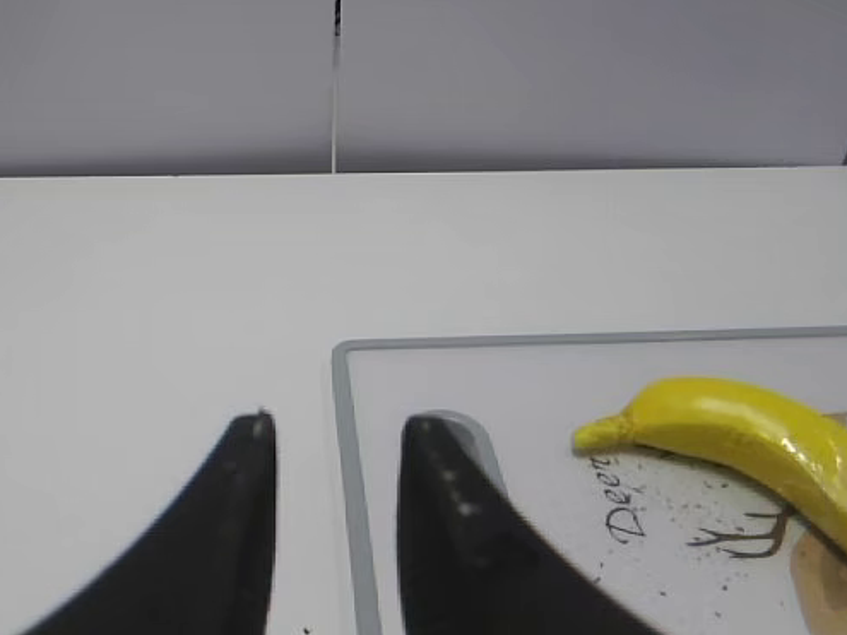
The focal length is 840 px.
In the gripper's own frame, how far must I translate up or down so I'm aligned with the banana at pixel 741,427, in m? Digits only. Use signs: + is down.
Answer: 0.111
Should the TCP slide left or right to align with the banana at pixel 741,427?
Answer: right
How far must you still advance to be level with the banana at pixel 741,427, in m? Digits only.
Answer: 0.196
